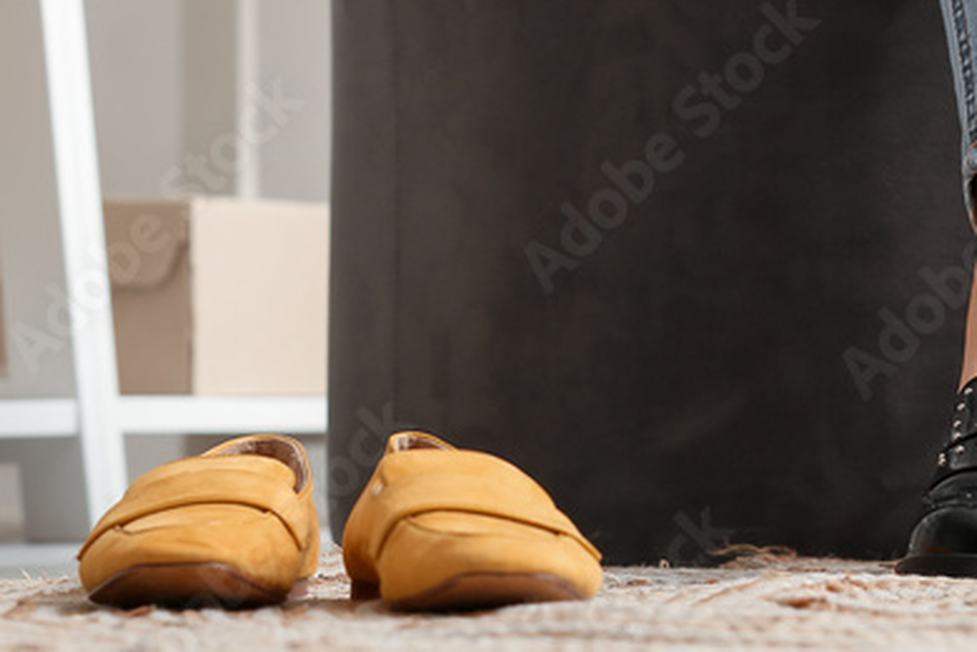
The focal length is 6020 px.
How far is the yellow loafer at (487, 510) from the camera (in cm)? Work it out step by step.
Endpoints: (343, 555), (599, 555)
Physical size ≈ 11.0 cm
Size in the image = 599 - 343 = 256 px
Depth = focal length * physical size / size in the image = 6020 * 11.0 / 256 = 258.7 cm
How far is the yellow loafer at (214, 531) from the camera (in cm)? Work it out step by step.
Endpoints: (80, 549), (320, 549)
Physical size ≈ 10.5 cm
Size in the image = 320 - 80 = 240 px
Depth = focal length * physical size / size in the image = 6020 * 10.5 / 240 = 263.4 cm
